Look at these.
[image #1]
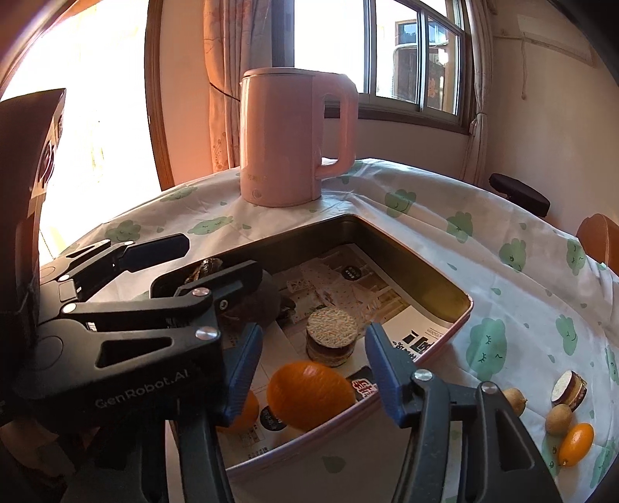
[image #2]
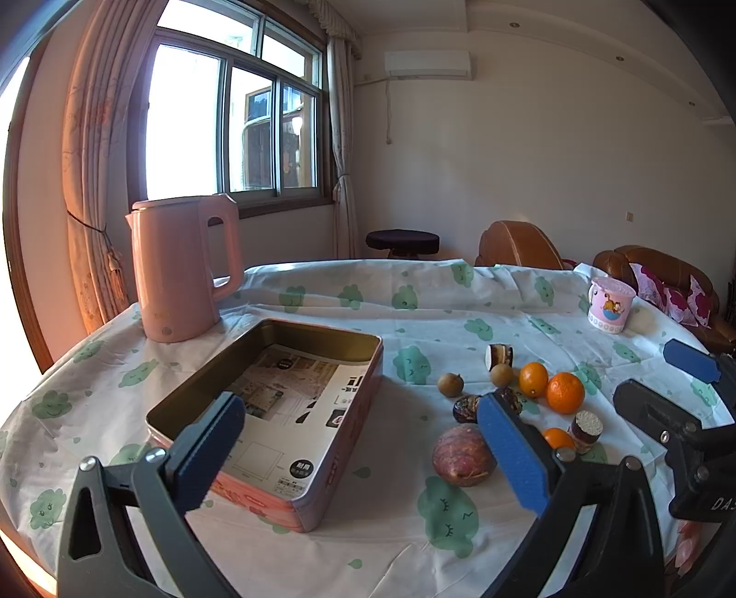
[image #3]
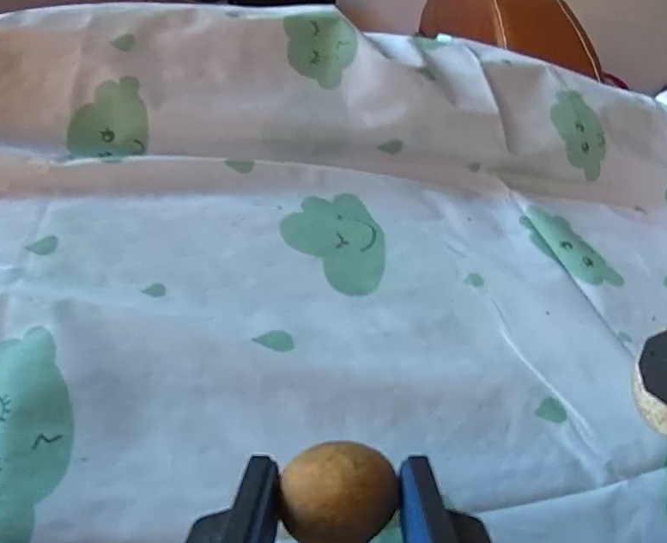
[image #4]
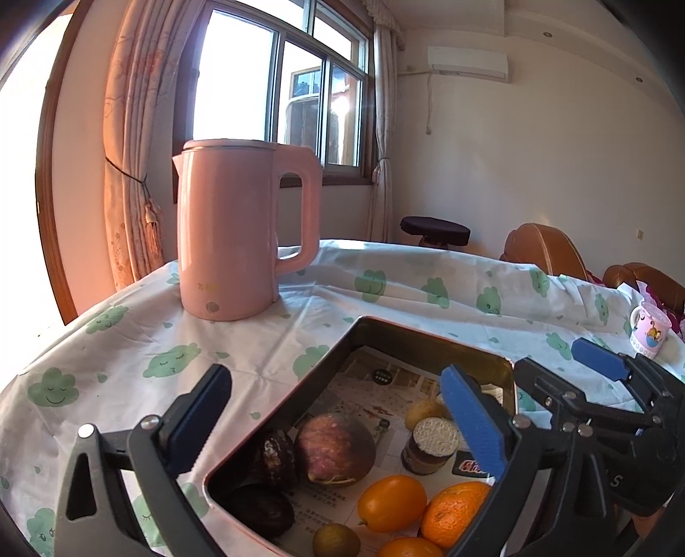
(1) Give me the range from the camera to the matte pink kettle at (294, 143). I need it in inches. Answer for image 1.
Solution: 11.9 in
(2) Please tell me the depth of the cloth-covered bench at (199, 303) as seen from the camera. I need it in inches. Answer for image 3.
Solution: 7.0 in
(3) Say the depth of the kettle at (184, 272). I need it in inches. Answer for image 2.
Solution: 13.8 in
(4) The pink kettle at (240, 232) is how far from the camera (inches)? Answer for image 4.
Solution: 10.9 in
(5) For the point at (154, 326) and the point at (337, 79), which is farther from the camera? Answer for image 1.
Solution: The point at (337, 79)
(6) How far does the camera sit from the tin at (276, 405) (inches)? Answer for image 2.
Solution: 10.0 in
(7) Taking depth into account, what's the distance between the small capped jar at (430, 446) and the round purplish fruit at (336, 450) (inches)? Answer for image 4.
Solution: 2.4 in
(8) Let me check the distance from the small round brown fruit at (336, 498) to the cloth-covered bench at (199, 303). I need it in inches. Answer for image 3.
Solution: 3.9 in
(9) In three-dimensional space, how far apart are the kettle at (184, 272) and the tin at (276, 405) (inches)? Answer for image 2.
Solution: 9.9 in
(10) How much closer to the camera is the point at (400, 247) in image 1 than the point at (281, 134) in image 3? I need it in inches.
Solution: 2.9 in
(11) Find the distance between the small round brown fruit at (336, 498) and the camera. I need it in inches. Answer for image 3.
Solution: 3.9 in
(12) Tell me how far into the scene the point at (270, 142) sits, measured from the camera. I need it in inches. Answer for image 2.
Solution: 62.1 in
